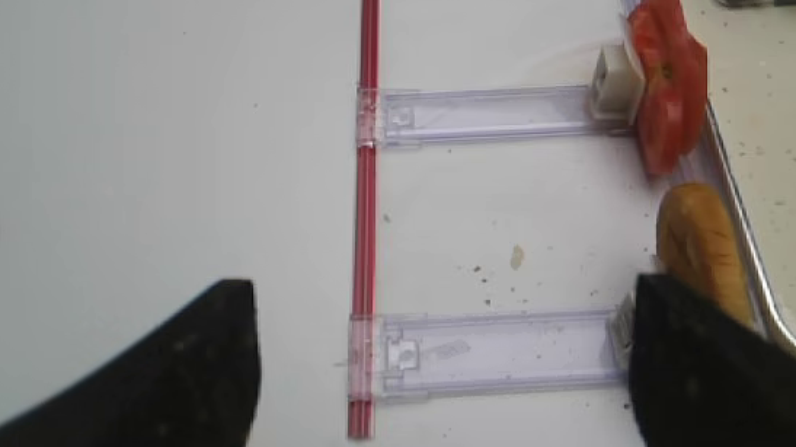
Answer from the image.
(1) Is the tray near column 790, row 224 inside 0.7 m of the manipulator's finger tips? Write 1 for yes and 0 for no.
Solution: 1
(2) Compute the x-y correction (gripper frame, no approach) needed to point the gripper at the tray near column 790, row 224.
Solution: right 0.177 m, down 0.092 m
